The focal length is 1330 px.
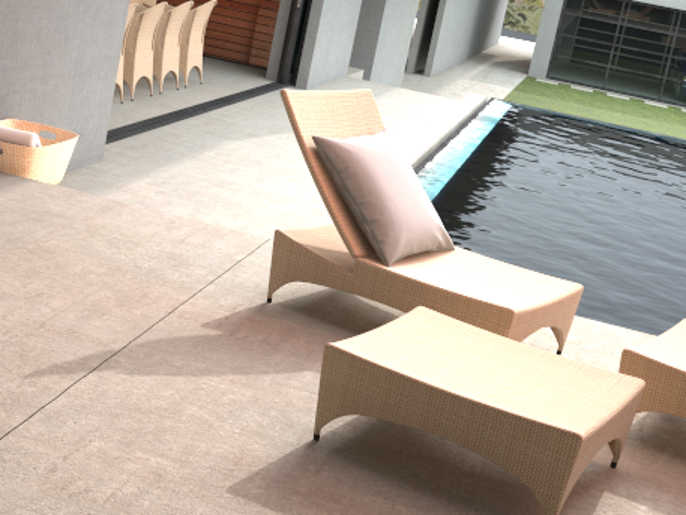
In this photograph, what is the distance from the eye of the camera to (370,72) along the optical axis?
18489 millimetres

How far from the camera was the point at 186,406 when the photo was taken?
3.98m

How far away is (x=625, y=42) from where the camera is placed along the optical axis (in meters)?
30.5

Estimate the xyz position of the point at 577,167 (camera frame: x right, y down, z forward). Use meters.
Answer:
(2.21, -0.86, 12.80)

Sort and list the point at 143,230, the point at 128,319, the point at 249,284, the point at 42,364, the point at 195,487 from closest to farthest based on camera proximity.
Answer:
the point at 195,487
the point at 42,364
the point at 128,319
the point at 249,284
the point at 143,230

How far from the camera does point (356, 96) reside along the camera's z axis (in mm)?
5537

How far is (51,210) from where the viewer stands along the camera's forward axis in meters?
5.88

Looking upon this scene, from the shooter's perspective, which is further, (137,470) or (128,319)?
(128,319)

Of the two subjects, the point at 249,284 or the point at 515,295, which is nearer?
the point at 515,295

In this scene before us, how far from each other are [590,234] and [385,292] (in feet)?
16.2

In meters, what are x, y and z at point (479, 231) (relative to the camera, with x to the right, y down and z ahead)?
(0.90, -0.17, 8.91)

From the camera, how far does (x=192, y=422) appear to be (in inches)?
152

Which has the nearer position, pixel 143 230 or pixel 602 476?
pixel 602 476

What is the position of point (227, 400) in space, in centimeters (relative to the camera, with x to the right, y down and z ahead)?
(-36, 44, 410)

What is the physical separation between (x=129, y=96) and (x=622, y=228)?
4.26m

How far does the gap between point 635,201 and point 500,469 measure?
7.80 m

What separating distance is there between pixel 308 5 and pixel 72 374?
35.5 ft

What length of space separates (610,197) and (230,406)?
786 cm

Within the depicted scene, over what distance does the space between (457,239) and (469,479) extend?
4718 millimetres

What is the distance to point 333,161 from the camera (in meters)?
5.06

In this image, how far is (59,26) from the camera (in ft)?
24.2

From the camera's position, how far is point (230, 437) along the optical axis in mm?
3823

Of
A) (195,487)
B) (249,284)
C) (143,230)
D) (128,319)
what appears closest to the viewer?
(195,487)
